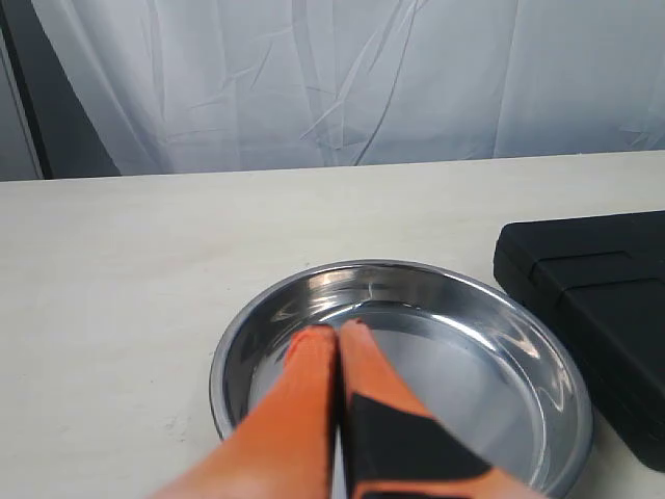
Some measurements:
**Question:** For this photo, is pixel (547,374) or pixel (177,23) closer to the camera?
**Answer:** pixel (547,374)

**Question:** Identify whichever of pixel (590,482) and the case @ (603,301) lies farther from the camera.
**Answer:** case @ (603,301)

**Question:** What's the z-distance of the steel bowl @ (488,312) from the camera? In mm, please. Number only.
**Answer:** 401

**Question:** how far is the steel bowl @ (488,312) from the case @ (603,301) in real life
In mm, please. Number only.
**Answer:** 80

